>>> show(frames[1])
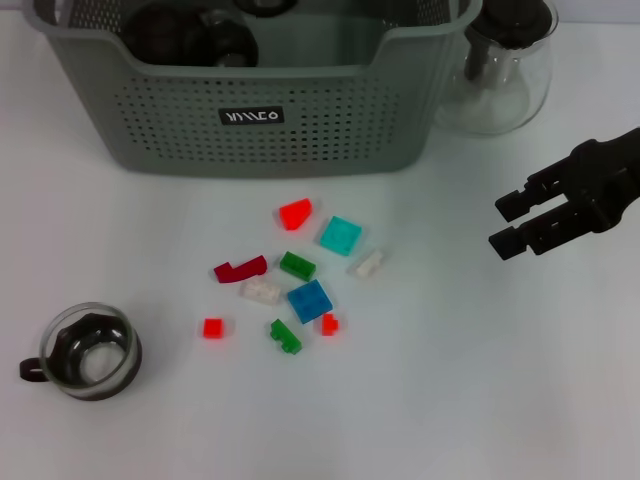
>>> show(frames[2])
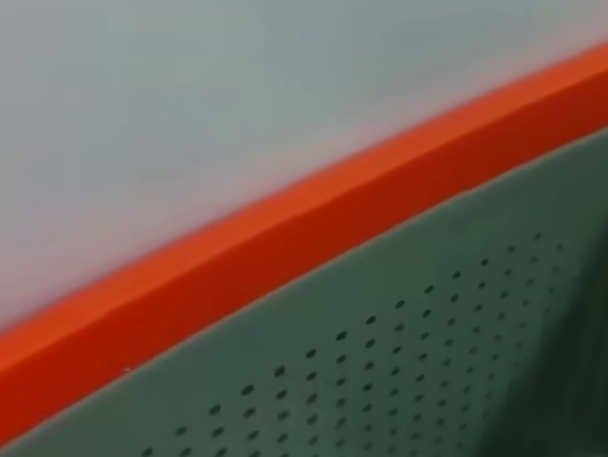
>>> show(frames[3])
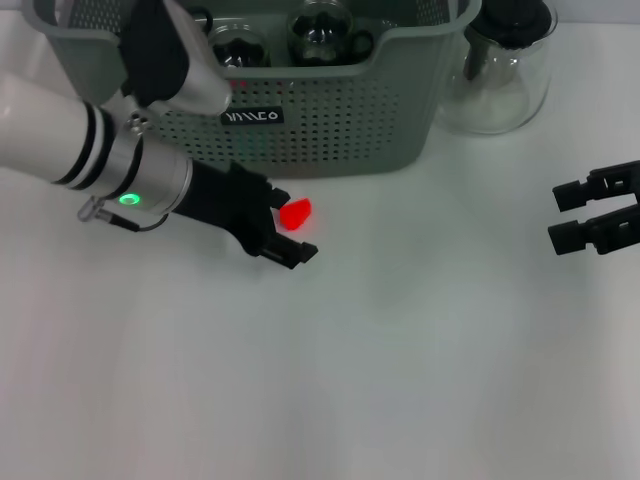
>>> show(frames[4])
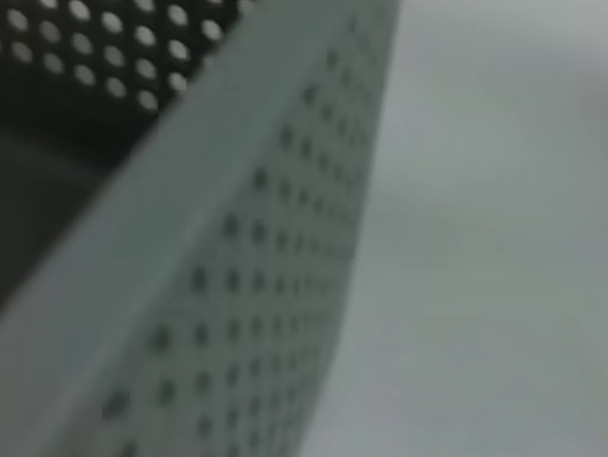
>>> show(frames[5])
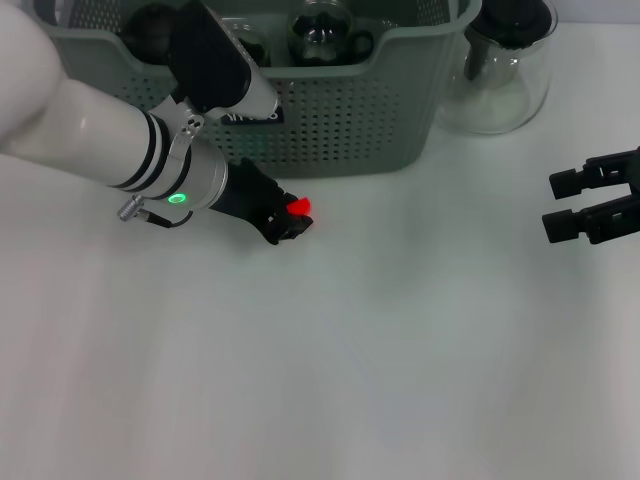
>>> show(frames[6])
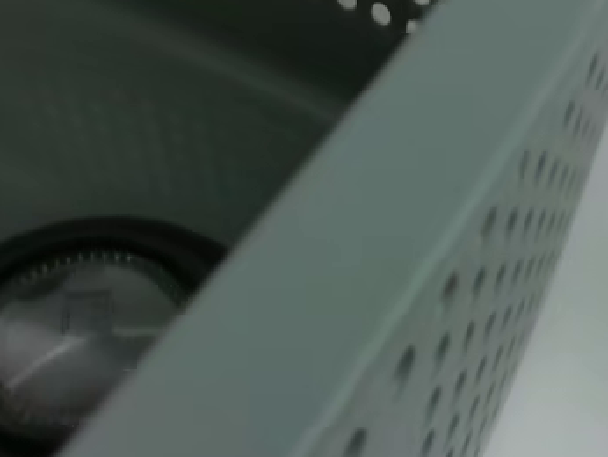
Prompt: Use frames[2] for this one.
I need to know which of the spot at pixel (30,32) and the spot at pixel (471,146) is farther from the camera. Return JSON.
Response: {"result": "spot at pixel (471,146)"}

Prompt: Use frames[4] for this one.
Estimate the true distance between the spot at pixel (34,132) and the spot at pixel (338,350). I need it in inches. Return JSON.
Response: {"result_in": 4.4}

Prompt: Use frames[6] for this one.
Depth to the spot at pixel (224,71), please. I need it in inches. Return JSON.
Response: {"result_in": 11.4}

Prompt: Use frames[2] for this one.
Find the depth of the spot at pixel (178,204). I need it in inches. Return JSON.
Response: {"result_in": 9.2}

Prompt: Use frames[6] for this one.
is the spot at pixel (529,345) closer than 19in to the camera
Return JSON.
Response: {"result": true}

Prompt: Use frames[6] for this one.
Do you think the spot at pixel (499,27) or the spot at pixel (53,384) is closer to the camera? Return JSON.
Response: {"result": "spot at pixel (499,27)"}

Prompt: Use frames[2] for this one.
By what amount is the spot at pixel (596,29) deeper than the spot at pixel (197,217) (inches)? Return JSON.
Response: {"result_in": 1.8}

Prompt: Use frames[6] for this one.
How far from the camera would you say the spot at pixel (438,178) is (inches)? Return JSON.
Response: {"result_in": 2.5}

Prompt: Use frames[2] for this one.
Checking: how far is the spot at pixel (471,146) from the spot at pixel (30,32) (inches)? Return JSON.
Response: {"result_in": 4.6}

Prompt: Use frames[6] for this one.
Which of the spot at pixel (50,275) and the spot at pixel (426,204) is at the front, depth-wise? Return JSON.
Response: {"result": "spot at pixel (426,204)"}

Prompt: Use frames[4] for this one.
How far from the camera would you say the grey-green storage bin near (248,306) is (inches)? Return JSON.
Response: {"result_in": 6.2}

